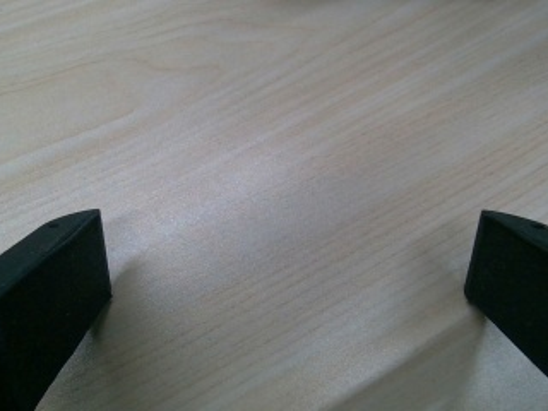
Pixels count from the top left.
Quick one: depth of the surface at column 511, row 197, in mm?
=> 135
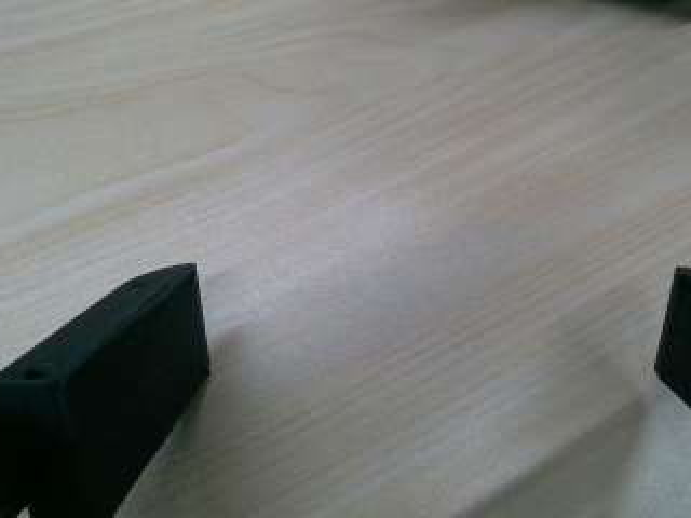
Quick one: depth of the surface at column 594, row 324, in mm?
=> 120
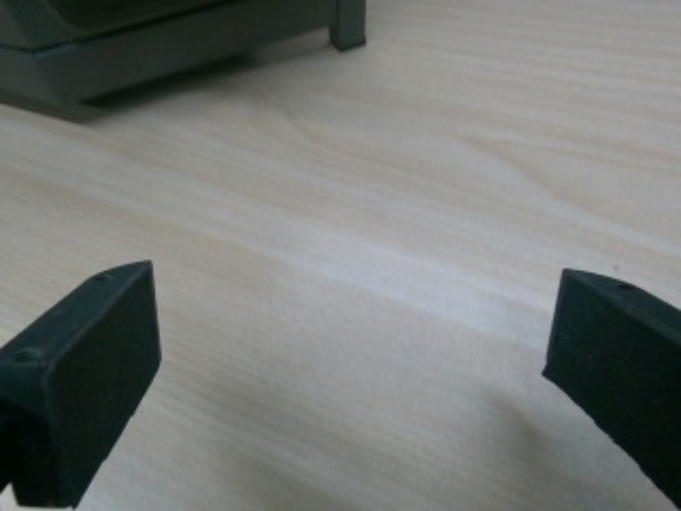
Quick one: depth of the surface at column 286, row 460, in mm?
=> 121
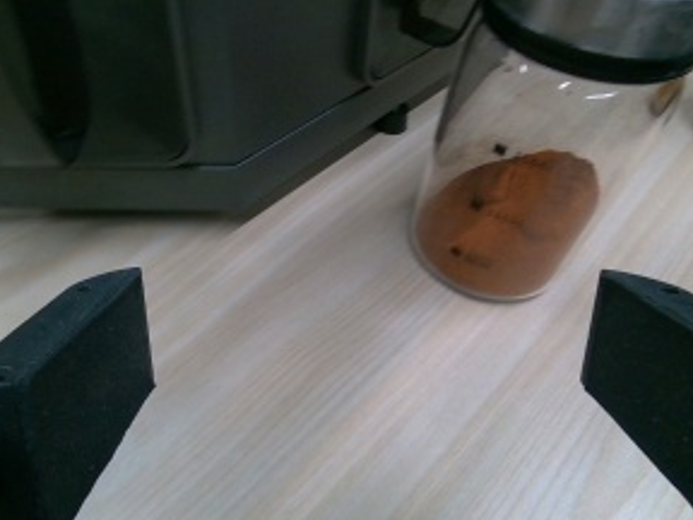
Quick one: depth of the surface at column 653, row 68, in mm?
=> 122
